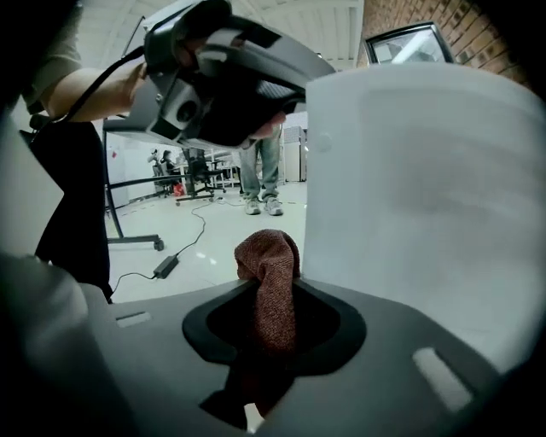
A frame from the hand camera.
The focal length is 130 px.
Prompt: I need to know which is nearer the camera, the spot at pixel (207, 249) or the reddish-brown cloth @ (268, 274). Reply in plain English.
Response: It's the reddish-brown cloth @ (268, 274).

Prompt: How far away does the spot at pixel (211, 299) sit from the point where this was shot? Reply in plain English.
Response: Roughly 6.2 cm.

Prompt: Depth to the spot at pixel (226, 215), please. Reply in plain English.
Response: That's 110.8 cm.

Prompt: Give me the depth of the spot at pixel (248, 219). Reply in plain English.
Response: The spot at pixel (248, 219) sits about 98.8 cm away.

Prompt: The spot at pixel (297, 202) and the spot at pixel (253, 264): which of them is farther from the lens? Reply in plain English.
Response: I think the spot at pixel (297, 202).

Prompt: Tell me the distance between the spot at pixel (225, 203) and the spot at pixel (226, 215). Reply in plain English.
Response: Close to 49.0 cm.

